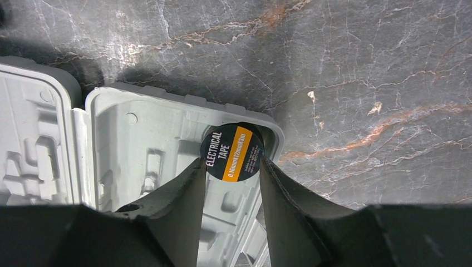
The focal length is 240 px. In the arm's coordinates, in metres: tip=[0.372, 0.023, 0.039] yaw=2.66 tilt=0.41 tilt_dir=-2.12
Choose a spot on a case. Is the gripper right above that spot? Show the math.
Case: pixel (91, 156)
Where the gripper would land: (232, 155)
Error right in the picture ~ -0.091 m
Error up in the picture ~ 0.001 m
Picture right, in the arm's axes = (cos(yaw), sin(yaw)) = (cos(2.66), sin(2.66)) = (-0.886, 0.463)
Picture up, in the arm's axes = (-sin(yaw), cos(yaw)) = (-0.463, -0.886)
Move = error right * picture right + error up * picture up = -0.091 * (-0.886, 0.463) + 0.001 * (-0.463, -0.886) = (0.080, -0.043) m
New position = tip + move = (0.372, 0.023) + (0.080, -0.043) = (0.452, -0.020) m
Distance to move = sqrt(0.080**2 + (-0.043)**2) = 0.091 m
Lined up (within 0.02 m)? 0.091 >= 0.02, so no
